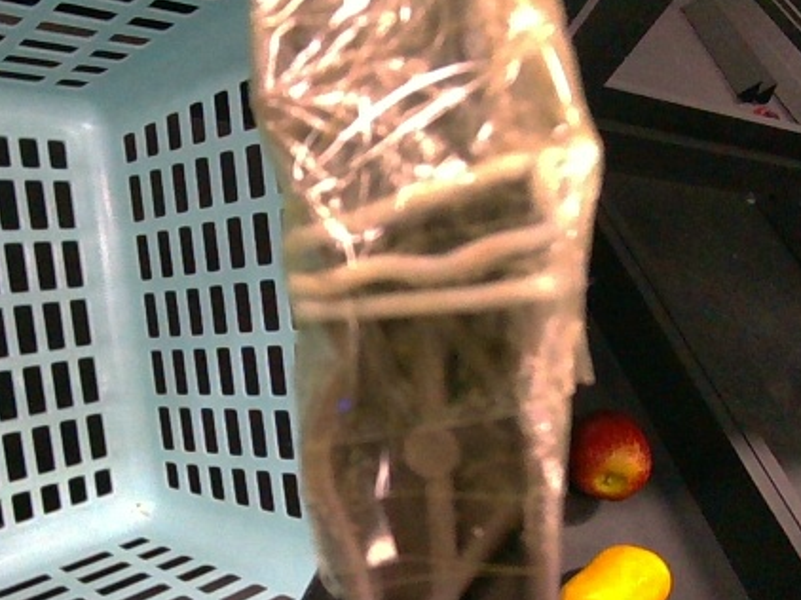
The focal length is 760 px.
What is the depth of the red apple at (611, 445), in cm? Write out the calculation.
Actual size ≈ 8.8 cm
Edges: (611, 411), (611, 500)
Size in pixels = 500 - 411 = 89 px
Depth = focal length · actual size / size in pixels = 760 · 8.8 / 89 = 75.1 cm
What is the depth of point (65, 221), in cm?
33.8
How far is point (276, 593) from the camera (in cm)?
30.1
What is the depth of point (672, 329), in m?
0.849
